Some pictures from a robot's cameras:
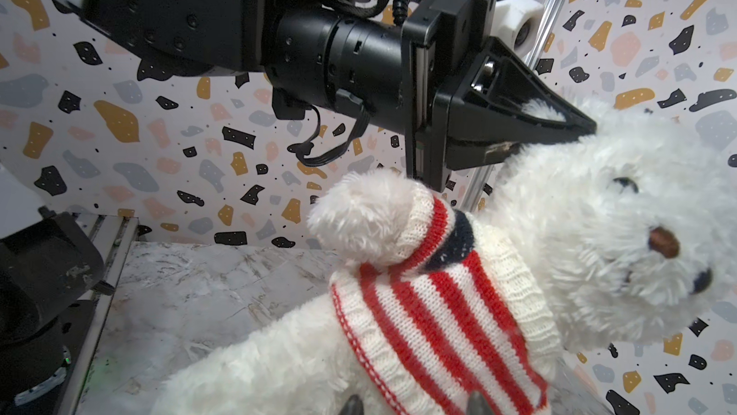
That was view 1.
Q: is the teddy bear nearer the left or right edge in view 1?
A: right
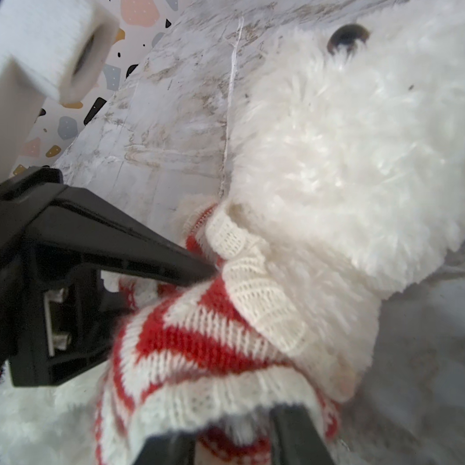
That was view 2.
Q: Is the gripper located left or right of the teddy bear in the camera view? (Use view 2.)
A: left
